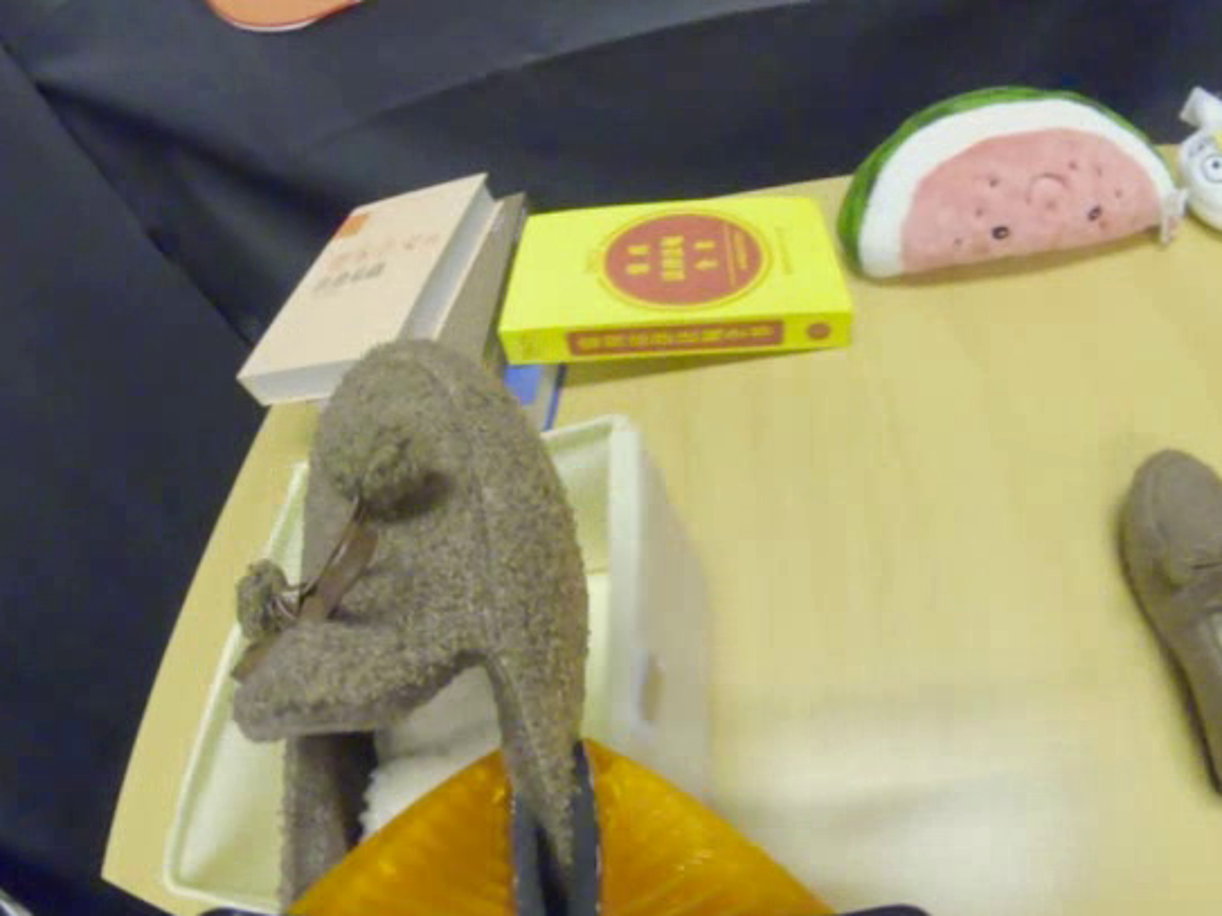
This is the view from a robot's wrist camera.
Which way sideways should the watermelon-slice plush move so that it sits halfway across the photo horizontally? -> left
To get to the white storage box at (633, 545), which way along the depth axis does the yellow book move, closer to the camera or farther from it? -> closer
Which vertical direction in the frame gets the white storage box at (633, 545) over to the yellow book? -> up
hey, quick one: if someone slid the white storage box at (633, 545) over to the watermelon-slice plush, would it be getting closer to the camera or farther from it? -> farther
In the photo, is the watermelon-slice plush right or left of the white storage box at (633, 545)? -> right
